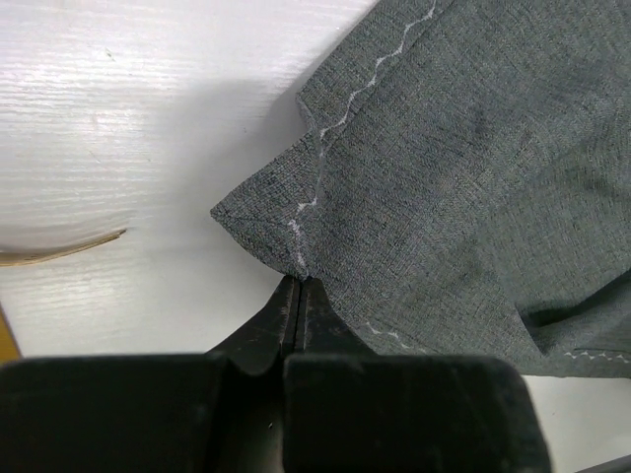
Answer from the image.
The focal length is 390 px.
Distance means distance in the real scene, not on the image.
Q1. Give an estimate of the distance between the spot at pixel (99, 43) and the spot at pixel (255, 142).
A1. roughly 7.5 cm

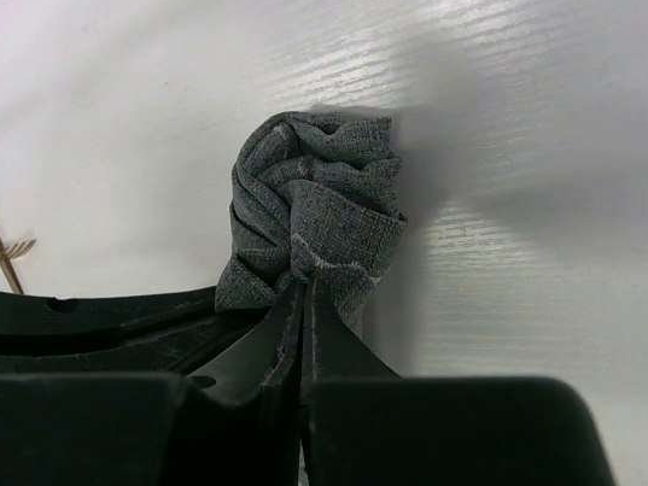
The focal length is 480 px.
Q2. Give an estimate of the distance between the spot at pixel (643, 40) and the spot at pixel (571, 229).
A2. roughly 5.7 cm

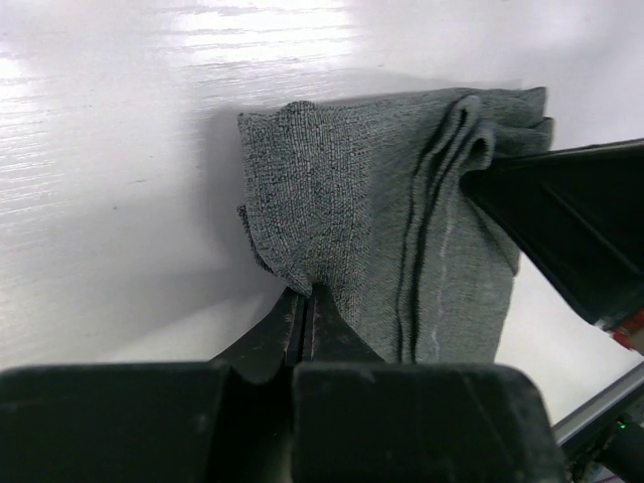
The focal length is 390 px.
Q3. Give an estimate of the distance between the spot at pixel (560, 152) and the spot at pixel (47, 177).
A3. roughly 17.7 cm

